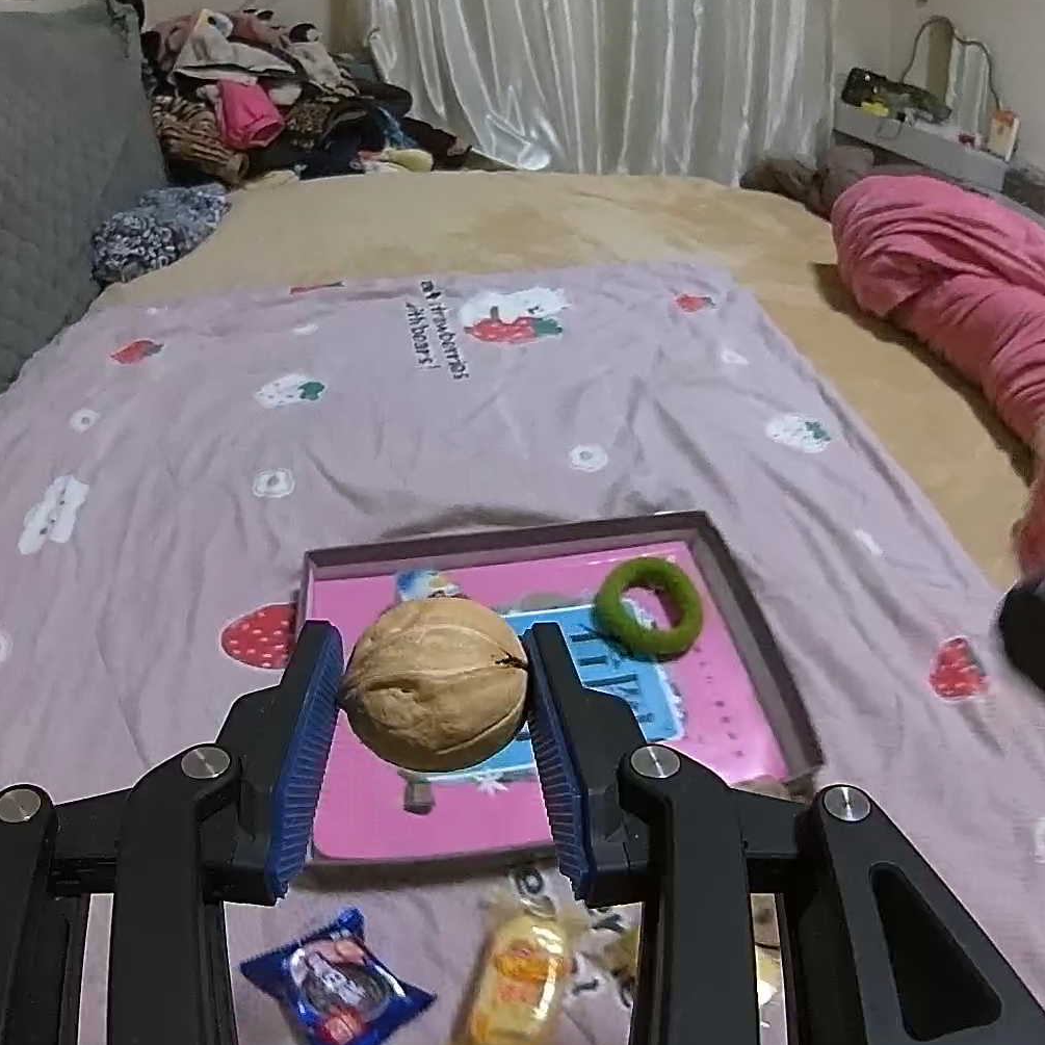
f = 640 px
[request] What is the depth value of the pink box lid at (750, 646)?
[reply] 0.395m
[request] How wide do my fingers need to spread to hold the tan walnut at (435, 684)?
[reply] 0.033m
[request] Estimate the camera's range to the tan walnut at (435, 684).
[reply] 0.103m
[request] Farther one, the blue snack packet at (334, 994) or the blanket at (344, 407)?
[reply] the blanket
